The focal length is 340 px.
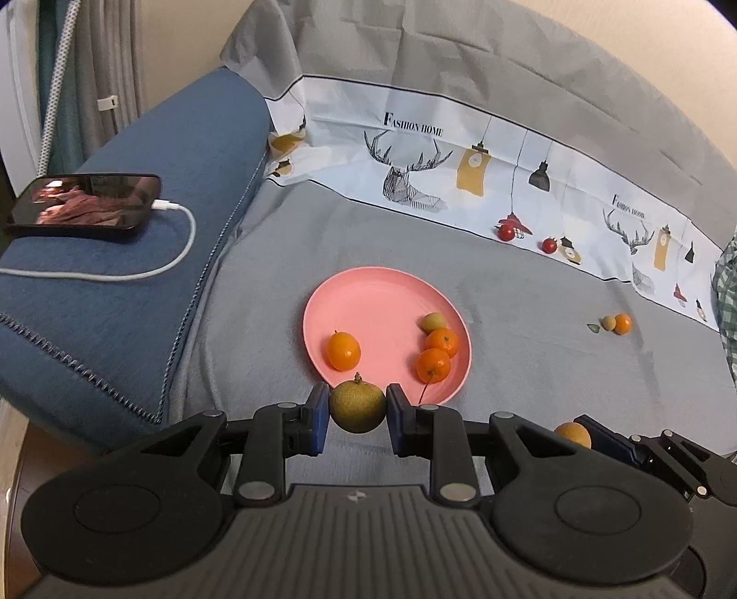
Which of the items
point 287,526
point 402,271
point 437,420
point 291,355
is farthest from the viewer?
point 402,271

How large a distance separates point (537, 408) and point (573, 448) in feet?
1.214

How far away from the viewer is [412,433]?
9.9 centimetres

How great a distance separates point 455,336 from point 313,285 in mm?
187

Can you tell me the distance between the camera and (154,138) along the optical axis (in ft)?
1.047

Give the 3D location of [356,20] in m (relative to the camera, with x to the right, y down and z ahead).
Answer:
(-0.006, -0.540, 0.474)

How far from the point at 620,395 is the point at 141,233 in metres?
0.663

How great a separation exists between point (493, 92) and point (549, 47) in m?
0.190

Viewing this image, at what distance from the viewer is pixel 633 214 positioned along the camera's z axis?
2.183 feet

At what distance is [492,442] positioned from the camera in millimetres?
90

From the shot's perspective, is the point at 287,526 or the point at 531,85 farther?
the point at 531,85

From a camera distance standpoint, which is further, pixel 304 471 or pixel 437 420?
pixel 304 471

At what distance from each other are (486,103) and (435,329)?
19.38 inches

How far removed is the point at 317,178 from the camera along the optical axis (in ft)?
1.889

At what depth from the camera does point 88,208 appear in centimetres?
21.4

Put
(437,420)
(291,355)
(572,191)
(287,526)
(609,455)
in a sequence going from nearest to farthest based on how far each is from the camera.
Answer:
1. (287,526)
2. (437,420)
3. (609,455)
4. (291,355)
5. (572,191)

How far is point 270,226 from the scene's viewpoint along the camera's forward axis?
0.461 metres

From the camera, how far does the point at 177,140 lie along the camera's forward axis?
0.332 m

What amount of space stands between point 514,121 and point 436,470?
0.740m

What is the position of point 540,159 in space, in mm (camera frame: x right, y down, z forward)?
(403, -332, 639)

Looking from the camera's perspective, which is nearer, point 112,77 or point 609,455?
point 609,455

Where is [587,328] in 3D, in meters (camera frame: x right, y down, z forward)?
(0.391, 0.035, 0.497)

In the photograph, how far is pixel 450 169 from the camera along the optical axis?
656 mm
